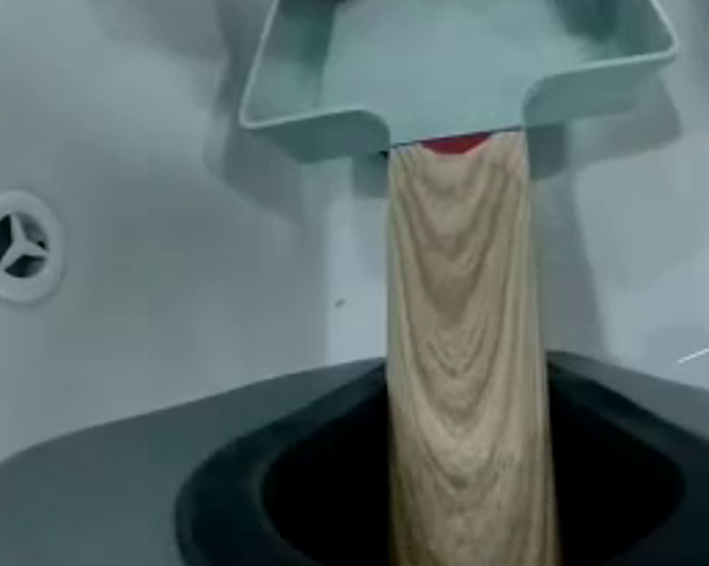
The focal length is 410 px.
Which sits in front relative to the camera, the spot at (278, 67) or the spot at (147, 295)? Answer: spot at (147, 295)
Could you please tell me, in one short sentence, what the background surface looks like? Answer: It is a smooth, pale, whitish surface.
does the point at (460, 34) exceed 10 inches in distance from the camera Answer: No
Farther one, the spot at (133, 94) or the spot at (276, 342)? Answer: spot at (276, 342)
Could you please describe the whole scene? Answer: A pale blue-green, shallow tray-like object with raised edges sits at the top of the view, and a strip with a wood-grain pattern runs from it toward the camera. Dark, curved parts are at the bottom of the photo, and a round fitting with a three-spoked centre is at the left. The background is a smooth, pale surface with soft shadows.
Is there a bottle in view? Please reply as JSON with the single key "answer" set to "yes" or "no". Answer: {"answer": "no"}
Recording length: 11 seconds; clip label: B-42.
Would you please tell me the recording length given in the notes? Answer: 11 seconds
